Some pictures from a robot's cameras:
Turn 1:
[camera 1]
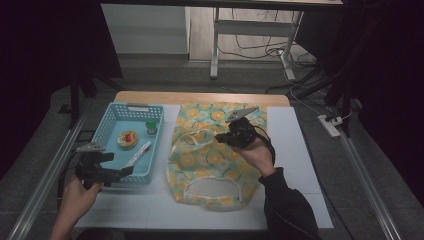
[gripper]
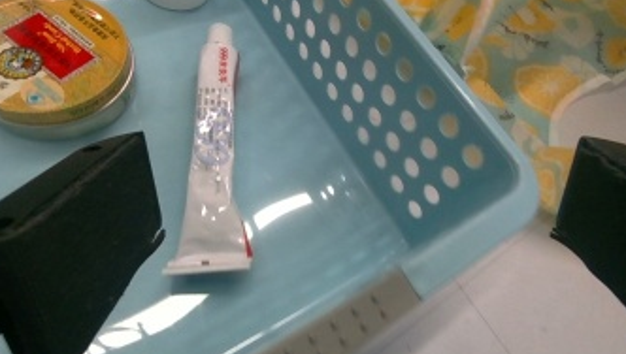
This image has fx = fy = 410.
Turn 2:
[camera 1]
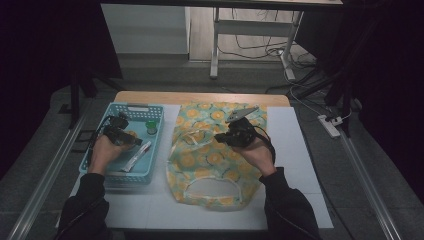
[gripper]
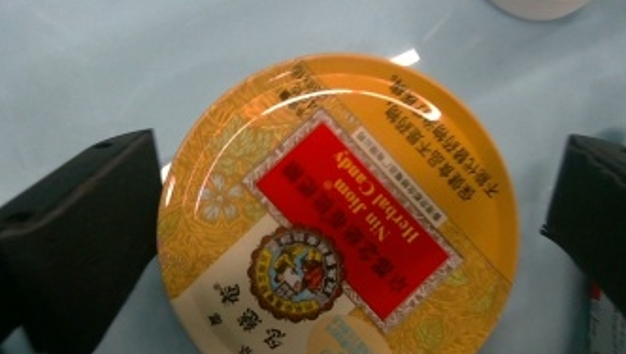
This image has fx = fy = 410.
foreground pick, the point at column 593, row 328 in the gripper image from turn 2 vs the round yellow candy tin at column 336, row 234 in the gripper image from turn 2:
the round yellow candy tin at column 336, row 234 in the gripper image from turn 2
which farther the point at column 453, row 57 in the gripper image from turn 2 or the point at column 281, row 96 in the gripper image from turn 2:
the point at column 453, row 57 in the gripper image from turn 2
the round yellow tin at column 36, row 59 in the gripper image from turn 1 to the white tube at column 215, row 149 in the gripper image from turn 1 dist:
0.086m
